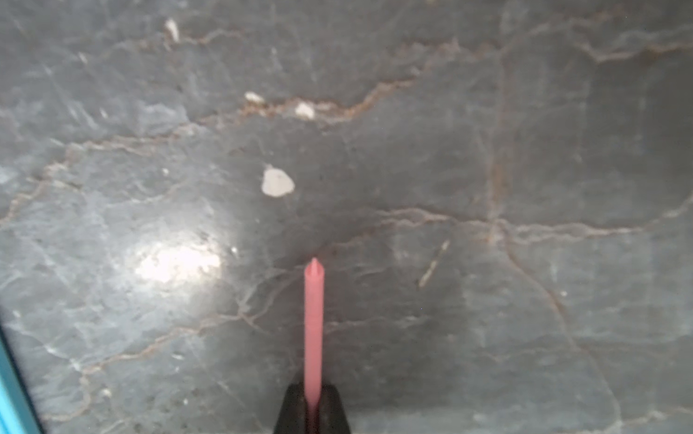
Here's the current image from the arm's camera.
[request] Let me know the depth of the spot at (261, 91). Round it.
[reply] 7 centimeters.
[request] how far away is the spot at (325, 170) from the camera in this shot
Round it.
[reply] 7 centimeters.
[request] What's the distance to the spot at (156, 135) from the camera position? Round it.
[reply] 7 centimeters.
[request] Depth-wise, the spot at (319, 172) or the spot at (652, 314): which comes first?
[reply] The spot at (319, 172).
